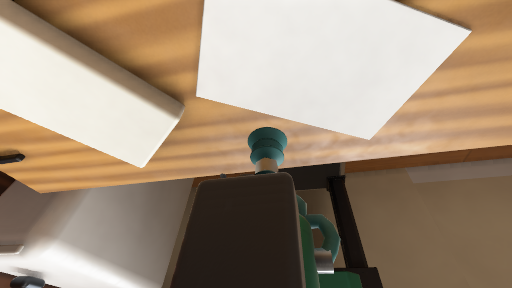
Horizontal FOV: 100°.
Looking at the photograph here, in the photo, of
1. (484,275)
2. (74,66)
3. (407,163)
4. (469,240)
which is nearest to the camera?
(74,66)

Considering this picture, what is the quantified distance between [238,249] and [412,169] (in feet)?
5.934

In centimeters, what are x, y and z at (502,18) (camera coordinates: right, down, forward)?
(23.6, -12.0, 20.6)

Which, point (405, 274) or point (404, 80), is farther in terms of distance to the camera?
point (405, 274)

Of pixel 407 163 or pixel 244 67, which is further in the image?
pixel 407 163

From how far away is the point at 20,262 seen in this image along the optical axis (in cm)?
51.8

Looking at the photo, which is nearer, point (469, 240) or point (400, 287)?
point (400, 287)

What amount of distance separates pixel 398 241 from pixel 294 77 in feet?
4.500

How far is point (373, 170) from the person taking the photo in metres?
1.550

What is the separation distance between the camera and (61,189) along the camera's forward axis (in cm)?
47.7

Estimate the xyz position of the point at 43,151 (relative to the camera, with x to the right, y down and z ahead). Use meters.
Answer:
(-0.379, 0.013, 0.384)

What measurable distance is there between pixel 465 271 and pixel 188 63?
155.1 centimetres

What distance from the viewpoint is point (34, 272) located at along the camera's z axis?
589mm

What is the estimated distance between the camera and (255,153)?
122 millimetres

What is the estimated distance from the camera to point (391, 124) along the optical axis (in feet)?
0.999

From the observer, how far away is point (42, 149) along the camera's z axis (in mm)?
380

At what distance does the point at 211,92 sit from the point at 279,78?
8.8 cm

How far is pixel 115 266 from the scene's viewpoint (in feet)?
2.209

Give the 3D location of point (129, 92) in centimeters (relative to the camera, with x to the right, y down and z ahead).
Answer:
(-14.5, -5.9, 24.6)

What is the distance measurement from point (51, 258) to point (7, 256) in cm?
8.7

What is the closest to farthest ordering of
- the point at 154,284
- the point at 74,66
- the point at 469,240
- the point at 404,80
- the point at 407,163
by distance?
the point at 74,66 < the point at 404,80 < the point at 154,284 < the point at 469,240 < the point at 407,163

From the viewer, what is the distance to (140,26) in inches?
8.90

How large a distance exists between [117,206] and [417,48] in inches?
33.23
